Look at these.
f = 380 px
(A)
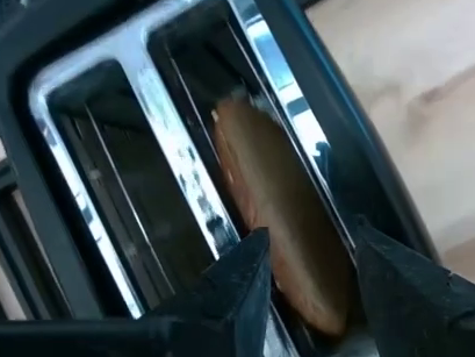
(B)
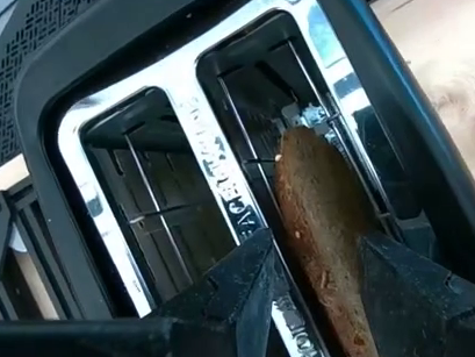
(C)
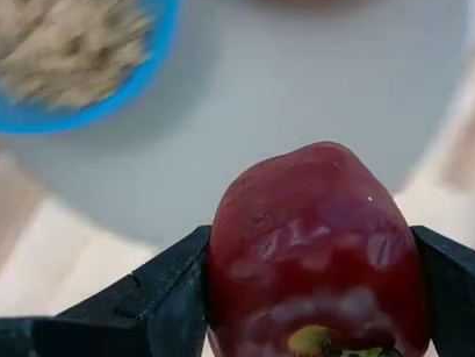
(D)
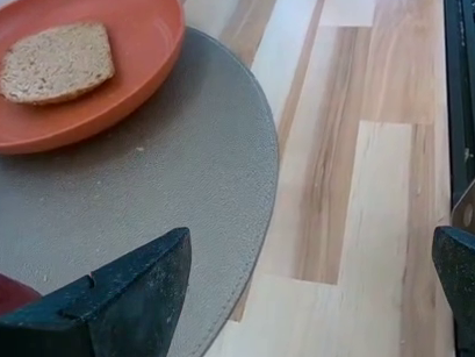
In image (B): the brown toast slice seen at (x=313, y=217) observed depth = 10.6 cm
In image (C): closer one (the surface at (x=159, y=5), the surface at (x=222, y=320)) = the surface at (x=222, y=320)
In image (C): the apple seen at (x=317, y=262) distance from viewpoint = 8.0 cm
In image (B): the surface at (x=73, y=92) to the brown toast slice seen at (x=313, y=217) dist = 8.2 cm
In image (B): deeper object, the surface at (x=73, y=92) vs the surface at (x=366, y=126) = the surface at (x=73, y=92)
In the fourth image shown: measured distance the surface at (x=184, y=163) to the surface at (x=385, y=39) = 17.9 cm
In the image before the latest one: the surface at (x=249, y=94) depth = 27.8 cm
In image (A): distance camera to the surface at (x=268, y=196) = 12.2 cm
